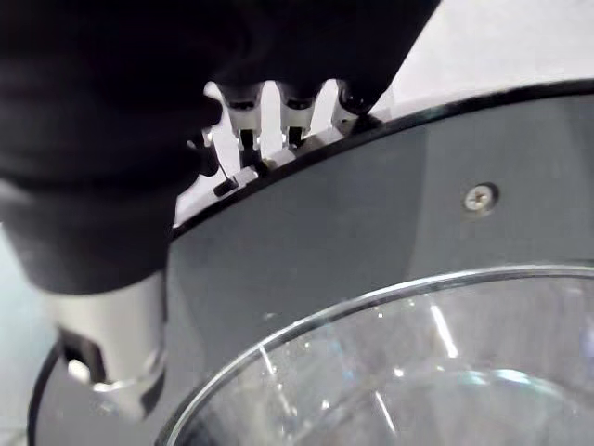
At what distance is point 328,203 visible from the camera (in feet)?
0.445

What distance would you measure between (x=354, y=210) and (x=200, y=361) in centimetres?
13.4

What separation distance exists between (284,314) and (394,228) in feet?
0.258

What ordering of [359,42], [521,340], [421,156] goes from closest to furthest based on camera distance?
[359,42], [421,156], [521,340]

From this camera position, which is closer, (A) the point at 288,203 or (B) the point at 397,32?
(B) the point at 397,32

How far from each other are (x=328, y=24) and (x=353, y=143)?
2.33 inches

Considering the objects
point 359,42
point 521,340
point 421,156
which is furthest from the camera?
point 521,340

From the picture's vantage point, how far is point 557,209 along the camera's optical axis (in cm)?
13.4

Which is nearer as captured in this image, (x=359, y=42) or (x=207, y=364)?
(x=359, y=42)

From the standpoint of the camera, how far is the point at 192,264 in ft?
0.491

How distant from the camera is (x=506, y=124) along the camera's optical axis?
0.372ft

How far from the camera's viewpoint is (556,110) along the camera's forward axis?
108 millimetres

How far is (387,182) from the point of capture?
130 millimetres

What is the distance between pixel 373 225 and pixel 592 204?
96 millimetres

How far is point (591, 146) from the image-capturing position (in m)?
0.114

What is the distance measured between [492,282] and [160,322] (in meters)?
0.175

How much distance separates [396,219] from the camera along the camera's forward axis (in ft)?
0.463

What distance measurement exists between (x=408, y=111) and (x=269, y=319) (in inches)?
4.98

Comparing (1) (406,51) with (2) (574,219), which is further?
(2) (574,219)

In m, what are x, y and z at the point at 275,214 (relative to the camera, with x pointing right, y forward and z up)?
(-0.007, 0.137, 0.012)

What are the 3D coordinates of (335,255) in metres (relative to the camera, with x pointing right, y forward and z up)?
(0.024, 0.152, -0.009)

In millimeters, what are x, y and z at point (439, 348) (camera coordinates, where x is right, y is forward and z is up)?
(97, 190, -71)

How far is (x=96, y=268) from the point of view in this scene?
0.061 m
